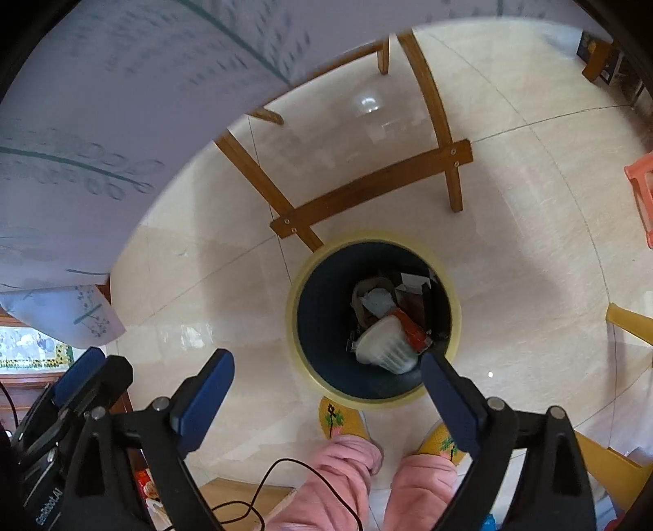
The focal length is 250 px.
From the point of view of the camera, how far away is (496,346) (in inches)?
16.71

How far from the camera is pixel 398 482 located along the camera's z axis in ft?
1.202

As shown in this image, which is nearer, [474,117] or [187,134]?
[187,134]

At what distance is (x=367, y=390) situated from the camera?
0.340 metres

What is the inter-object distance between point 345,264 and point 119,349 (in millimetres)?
1724

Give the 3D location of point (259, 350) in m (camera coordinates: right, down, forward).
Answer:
(-0.191, 0.196, 0.670)

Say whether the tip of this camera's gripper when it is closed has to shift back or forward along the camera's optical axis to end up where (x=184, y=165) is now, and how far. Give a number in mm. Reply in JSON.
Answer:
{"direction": "back", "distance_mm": 34}

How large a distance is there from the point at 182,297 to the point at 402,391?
84.7 centimetres

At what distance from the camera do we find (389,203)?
534 millimetres

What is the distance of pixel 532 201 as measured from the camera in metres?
0.397

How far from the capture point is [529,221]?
0.402 m

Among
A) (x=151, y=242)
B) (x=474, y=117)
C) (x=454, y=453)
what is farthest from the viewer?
(x=151, y=242)

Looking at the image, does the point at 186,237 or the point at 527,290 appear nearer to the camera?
the point at 527,290

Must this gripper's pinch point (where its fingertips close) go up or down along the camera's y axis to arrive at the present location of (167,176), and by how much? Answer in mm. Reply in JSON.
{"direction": "up", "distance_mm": 88}

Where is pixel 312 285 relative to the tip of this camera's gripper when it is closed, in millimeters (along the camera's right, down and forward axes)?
(-23, -30, 238)

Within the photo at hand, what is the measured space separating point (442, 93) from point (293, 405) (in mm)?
951

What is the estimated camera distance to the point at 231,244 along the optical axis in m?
0.732

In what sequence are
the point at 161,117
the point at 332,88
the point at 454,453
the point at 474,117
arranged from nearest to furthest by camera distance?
the point at 161,117 → the point at 454,453 → the point at 474,117 → the point at 332,88

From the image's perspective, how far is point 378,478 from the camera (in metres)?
0.497

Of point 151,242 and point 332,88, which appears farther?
point 151,242

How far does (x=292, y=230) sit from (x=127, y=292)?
1290 millimetres

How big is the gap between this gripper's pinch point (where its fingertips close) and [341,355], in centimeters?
30.7

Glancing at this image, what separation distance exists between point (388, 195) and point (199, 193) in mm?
706

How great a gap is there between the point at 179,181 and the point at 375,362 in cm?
106.9

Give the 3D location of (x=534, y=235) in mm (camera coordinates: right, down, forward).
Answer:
(448, -98, 397)

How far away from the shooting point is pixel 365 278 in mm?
464

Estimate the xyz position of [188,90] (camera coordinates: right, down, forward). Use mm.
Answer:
(-48, -67, 57)
